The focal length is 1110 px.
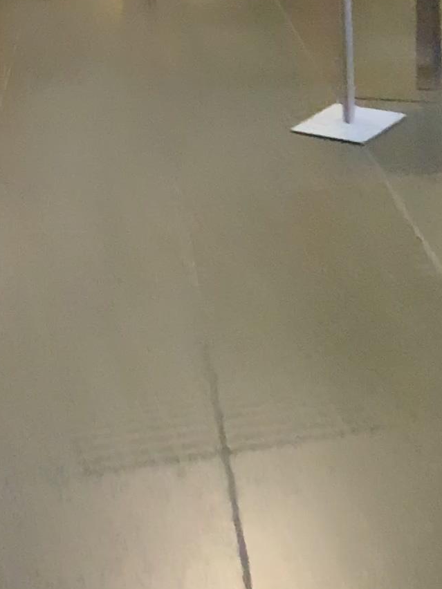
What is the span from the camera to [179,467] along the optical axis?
241 centimetres

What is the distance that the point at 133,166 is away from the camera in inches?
156

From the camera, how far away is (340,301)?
296 centimetres

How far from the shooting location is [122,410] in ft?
8.61

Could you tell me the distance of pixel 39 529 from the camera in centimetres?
228

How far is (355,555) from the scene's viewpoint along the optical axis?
83.2 inches

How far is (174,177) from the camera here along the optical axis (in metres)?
3.84

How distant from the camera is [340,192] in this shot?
3589 mm

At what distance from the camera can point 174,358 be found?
110 inches
